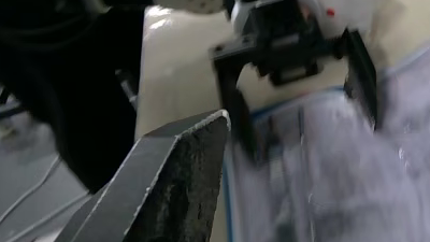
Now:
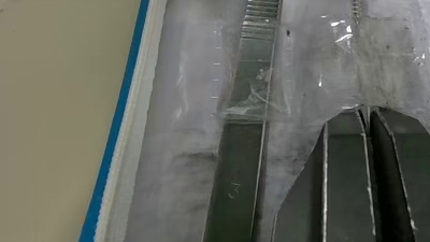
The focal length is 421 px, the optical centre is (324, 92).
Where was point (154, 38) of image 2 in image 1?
[238, 201]
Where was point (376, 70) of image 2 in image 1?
[335, 184]
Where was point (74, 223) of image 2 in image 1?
out of view
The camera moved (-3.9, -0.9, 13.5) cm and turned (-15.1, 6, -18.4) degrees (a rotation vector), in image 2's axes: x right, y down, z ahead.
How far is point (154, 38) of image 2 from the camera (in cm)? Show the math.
In image 1: (238, 201)
Lens distortion: small
Corrected for the turn = (238, 201) rotated by (15.1, -6, 18.4) degrees = (181, 51)
Shift in x = 181 - 154 = 27 px
Pixels from centre = 181 - 324 = -143 px
Depth = (focal length · move right - pixels from centre · move ahead) / shift = (421 · (-3.9) - (-143) · 13.5) / 27 = (-1641.9 - (-1930.5)) / 27 = 288.6 / 27 = 10.7 cm
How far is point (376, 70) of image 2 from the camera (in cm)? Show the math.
In image 1: (335, 184)
Lens distortion: small
Corrected for the turn = (335, 184) rotated by (15.1, -6, 18.4) degrees = (280, 65)
Shift in x = 280 - 376 = -96 px
Pixels from centre = 280 - 324 = -44 px
Depth = (focal length · move right - pixels from centre · move ahead) / shift = (421 · (-3.9) - (-44) · 13.5) / (-96) = (-1641.9 - (-594)) / (-96) = -1047.9 / (-96) = 10.9 cm
